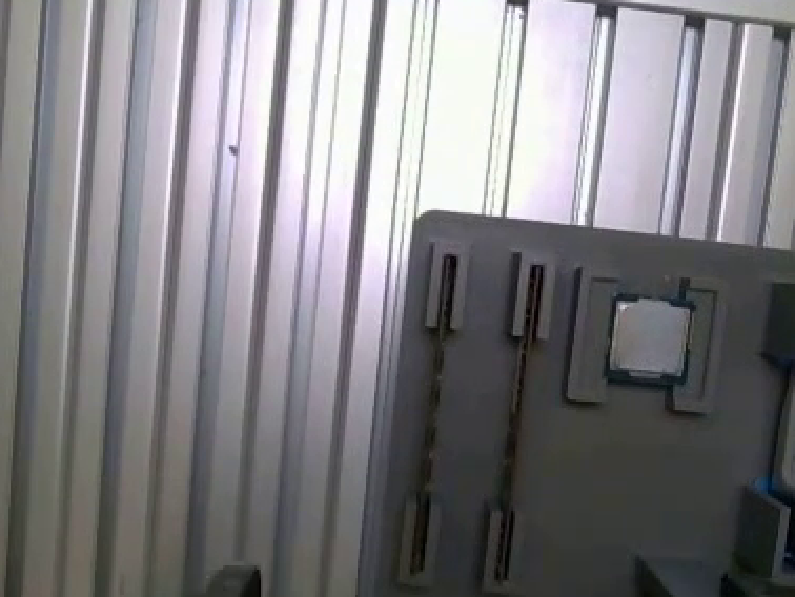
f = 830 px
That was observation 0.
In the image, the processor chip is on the right.
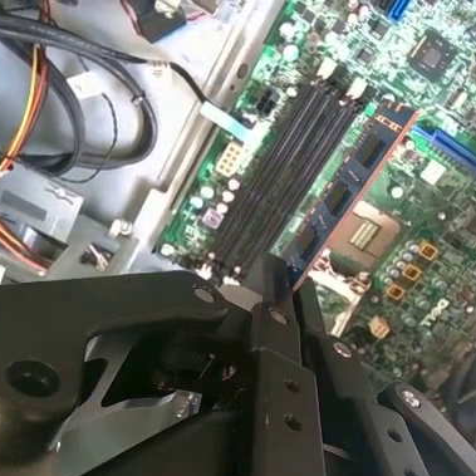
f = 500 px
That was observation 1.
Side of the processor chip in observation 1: right.
